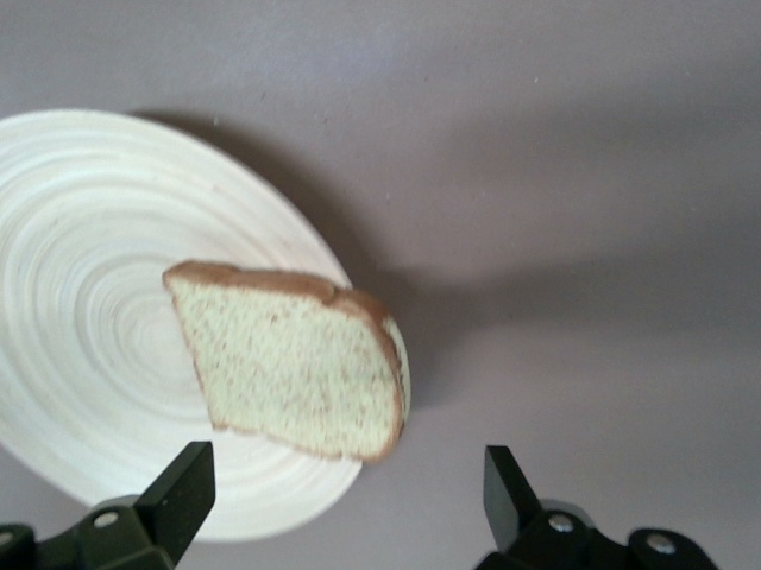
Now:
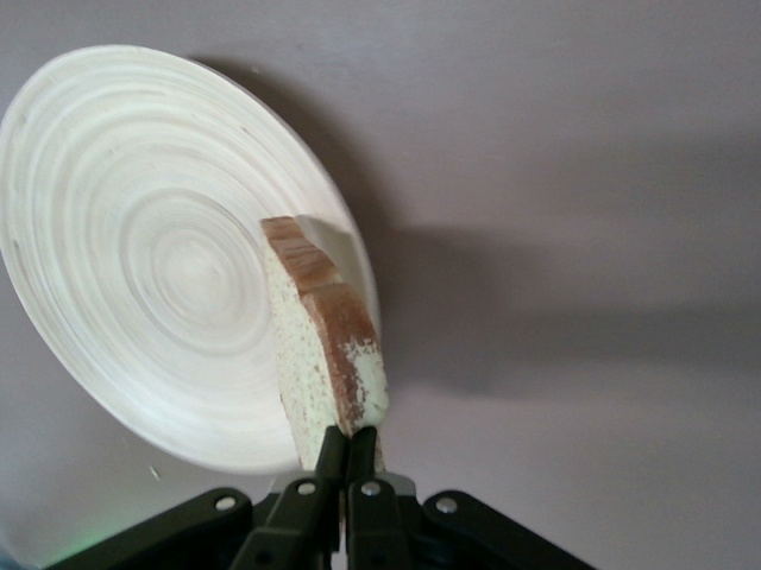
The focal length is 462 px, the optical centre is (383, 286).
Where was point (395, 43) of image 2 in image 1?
[368, 86]
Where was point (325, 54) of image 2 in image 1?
[293, 101]
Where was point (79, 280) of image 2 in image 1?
[29, 362]
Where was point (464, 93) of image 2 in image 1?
[443, 132]
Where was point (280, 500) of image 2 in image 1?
on the gripper
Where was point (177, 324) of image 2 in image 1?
[153, 396]
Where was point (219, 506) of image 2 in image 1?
on the gripper
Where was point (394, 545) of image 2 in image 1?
on the gripper
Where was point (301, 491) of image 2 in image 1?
on the gripper
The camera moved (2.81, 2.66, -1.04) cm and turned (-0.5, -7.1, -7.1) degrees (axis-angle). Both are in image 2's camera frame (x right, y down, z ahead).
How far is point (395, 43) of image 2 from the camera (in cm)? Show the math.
Same point in image 1: (368, 86)
Lens distortion: small
With the camera's turn undone = (368, 86) rotated by (0.5, 7.1, 7.1) degrees = (451, 83)
Disparity in x = 451 − 395 = 56 px
Pixels from centre = 451 − 383 = 68 px
Depth = (focal length × move right − pixels from centre × move ahead) / disparity = (462 × 2.81 − 68 × (-1.04)) / 56 = (1298.22 − (-70.72)) / 56 = 1368.94 / 56 = 24.4 cm
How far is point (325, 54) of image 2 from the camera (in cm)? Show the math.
Same point in image 1: (293, 101)
Lens distortion: small
With the camera's turn undone = (293, 101) rotated by (0.5, 7.1, 7.1) degrees = (374, 93)
Disparity in x = 374 − 325 = 49 px
Pixels from centre = 374 − 383 = -9 px
Depth = (focal length × move right − pixels from centre × move ahead) / disparity = (462 × 2.81 − (-9) × (-1.04)) / 49 = (1298.22 − 9.36) / 49 = 1288.86 / 49 = 26.3 cm
